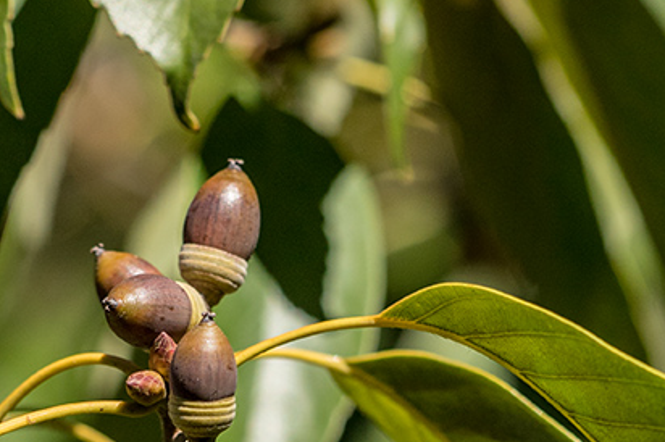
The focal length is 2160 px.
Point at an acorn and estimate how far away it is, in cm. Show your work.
Pixel: (221, 233)
Endpoints: (209, 304), (238, 160)
Span in pixels = sqrt((238 - 209)^2 + (304 - 160)^2) = 147 px
Actual span: about 2.1 cm
Distance from the camera = focal length * actual span / span in pixels = 2160 * 2.1 / 147 = 30.9 cm
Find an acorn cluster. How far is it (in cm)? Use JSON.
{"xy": [186, 312], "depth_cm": 30.7}
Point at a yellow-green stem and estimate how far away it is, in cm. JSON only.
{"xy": [58, 368], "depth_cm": 31.8}
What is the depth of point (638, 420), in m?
0.295
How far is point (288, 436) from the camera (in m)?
0.409
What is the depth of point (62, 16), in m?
0.394
